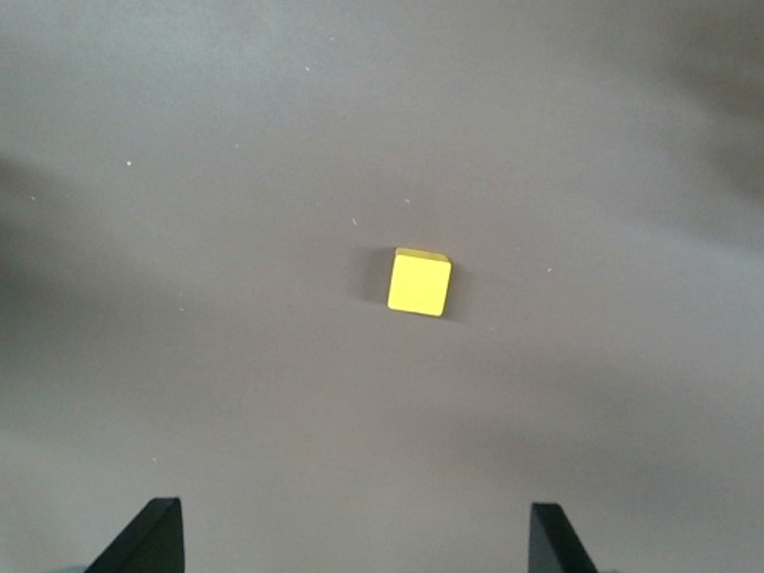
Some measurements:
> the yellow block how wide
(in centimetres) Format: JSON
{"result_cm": 5.0}
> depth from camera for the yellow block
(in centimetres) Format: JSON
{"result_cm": 52.8}
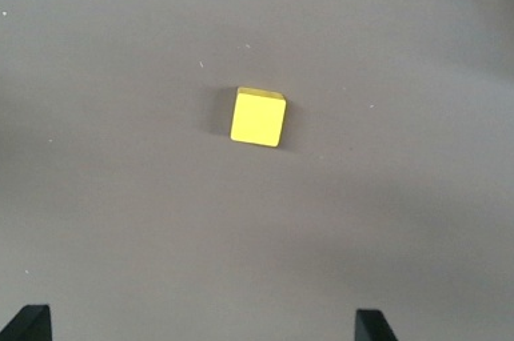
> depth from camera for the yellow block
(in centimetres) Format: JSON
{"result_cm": 52.9}
